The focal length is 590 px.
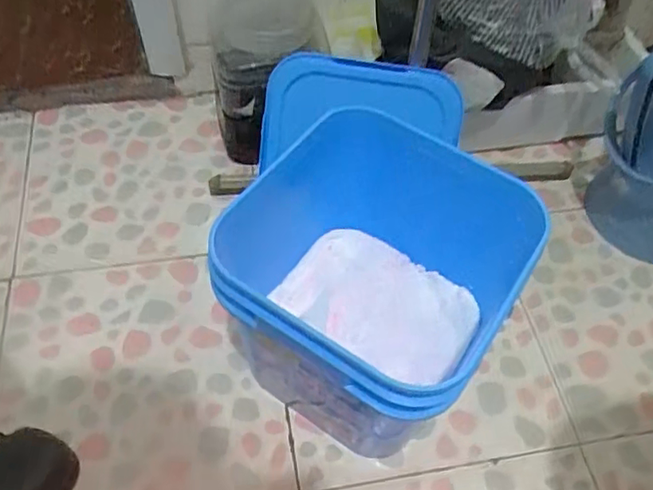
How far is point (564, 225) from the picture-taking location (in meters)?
0.806

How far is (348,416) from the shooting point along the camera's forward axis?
1.760 feet

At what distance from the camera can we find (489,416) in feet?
2.148

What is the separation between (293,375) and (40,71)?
0.751 meters

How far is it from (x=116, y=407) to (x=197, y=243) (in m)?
0.236

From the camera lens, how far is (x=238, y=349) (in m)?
0.695

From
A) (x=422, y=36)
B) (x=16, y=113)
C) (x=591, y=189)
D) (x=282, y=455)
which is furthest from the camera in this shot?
(x=16, y=113)

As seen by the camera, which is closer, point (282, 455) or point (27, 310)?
point (282, 455)

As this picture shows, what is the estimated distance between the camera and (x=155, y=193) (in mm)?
814

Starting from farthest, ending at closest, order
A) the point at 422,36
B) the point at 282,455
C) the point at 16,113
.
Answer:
the point at 16,113, the point at 422,36, the point at 282,455

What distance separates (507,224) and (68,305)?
20.41 inches

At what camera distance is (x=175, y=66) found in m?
1.062

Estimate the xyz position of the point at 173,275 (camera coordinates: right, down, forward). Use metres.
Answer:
(-0.198, 0.040, 0.771)

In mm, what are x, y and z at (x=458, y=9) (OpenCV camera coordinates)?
(158, -281, 710)

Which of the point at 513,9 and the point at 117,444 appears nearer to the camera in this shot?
the point at 117,444

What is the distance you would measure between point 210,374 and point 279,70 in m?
0.357

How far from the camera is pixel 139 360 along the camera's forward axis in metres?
0.681

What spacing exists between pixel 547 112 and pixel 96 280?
25.59 inches

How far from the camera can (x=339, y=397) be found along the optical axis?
0.509 metres

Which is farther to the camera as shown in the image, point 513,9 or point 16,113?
point 16,113

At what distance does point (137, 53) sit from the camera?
98.1 centimetres

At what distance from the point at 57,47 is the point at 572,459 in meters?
0.944

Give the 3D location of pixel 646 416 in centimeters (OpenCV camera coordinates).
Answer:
(35.8, 19.1, 66.3)
